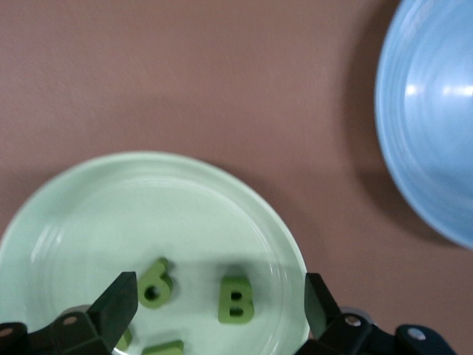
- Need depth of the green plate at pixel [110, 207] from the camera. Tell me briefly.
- Looks like 18.9 cm.
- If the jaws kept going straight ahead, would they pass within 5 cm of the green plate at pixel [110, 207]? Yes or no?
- No
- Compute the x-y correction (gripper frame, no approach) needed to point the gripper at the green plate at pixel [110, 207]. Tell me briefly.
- The gripper should go 7.5 cm left and 4.2 cm up.
